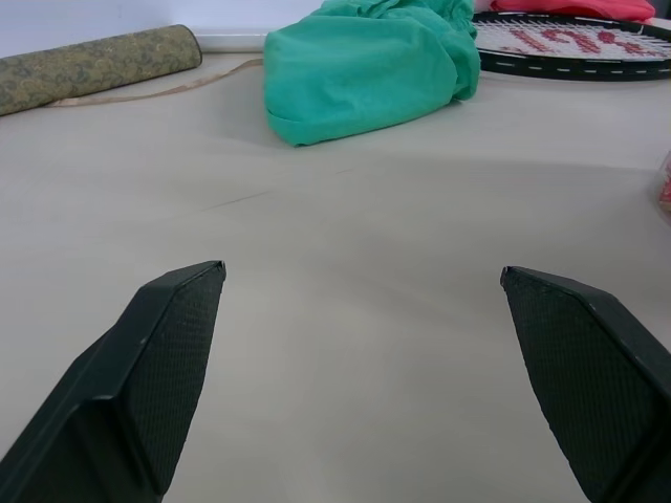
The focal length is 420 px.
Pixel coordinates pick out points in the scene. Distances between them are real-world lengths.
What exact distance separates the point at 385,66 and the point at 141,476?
12.58 inches

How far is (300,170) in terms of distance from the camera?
0.929 feet

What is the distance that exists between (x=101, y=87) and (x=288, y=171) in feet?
0.852

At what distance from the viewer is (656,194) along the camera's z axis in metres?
0.254

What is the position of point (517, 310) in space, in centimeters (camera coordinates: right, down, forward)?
(4.4, 1.4, 9.7)

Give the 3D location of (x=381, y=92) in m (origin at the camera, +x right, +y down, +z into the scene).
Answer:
(0.038, -0.124, 0.321)

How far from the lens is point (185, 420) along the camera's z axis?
0.077m

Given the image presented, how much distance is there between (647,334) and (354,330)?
107 mm

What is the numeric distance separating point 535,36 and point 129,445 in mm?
633

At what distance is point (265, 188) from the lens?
262 millimetres

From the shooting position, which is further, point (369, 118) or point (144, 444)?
point (369, 118)

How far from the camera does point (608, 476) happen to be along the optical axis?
6.4cm

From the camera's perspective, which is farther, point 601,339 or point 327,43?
point 327,43

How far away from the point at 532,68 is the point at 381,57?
0.606ft

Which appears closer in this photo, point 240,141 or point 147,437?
point 147,437

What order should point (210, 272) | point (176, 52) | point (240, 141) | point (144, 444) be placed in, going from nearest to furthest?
point (144, 444)
point (210, 272)
point (240, 141)
point (176, 52)

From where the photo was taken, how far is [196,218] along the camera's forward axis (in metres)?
0.233

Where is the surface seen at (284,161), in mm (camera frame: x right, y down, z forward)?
(-34, -64, 293)

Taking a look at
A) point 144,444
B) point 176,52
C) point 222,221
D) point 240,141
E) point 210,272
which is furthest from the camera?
point 176,52

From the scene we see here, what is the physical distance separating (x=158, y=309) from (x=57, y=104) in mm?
415

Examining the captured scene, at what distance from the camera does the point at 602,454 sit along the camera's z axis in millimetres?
65

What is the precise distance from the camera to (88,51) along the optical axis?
1.282ft

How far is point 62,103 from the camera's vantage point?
15.04 inches
